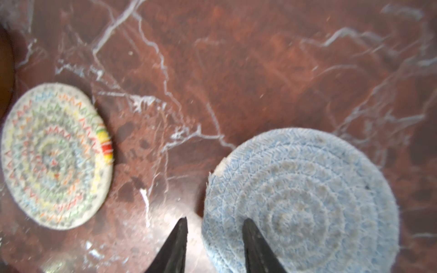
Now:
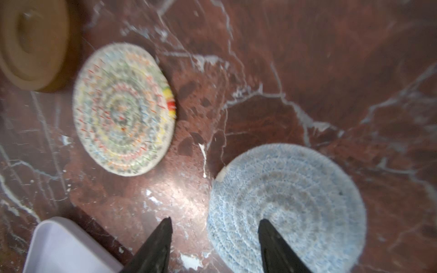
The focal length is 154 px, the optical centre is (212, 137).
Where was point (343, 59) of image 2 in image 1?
[275, 100]
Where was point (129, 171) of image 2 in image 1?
[62, 224]
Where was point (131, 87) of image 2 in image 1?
[63, 130]
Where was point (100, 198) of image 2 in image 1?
[35, 254]
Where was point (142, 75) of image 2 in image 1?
[74, 116]
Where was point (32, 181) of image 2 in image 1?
out of view
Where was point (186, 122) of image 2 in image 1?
[126, 166]
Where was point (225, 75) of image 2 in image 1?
[162, 115]
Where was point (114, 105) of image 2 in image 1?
[46, 150]
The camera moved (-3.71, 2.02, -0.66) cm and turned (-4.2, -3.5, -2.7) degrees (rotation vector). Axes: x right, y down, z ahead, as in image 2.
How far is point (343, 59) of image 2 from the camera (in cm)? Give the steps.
In image 1: (275, 100)
Lens distortion: small, but non-square pixels can throw off triangulation
Depth ≈ 9.7 cm
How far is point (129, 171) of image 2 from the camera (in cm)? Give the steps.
In image 1: (62, 224)
Lens distortion: small, but non-square pixels can throw off triangulation
Depth ≈ 13.7 cm
